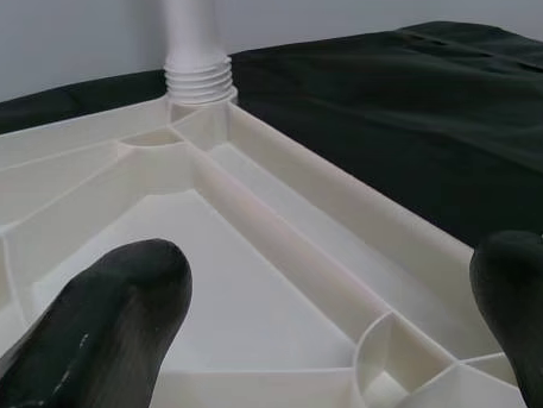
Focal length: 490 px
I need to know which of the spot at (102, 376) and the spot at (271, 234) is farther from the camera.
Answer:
spot at (271, 234)
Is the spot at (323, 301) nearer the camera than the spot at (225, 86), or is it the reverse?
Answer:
spot at (323, 301)
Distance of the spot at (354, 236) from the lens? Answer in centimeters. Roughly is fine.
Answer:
26
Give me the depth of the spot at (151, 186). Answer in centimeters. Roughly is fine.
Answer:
32
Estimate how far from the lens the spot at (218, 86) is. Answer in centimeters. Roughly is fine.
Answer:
35
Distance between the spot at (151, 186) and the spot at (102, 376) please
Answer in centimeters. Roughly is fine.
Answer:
27
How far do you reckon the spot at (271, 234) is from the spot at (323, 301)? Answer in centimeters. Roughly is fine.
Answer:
5
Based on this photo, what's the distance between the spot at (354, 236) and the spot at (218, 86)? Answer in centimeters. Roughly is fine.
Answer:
16
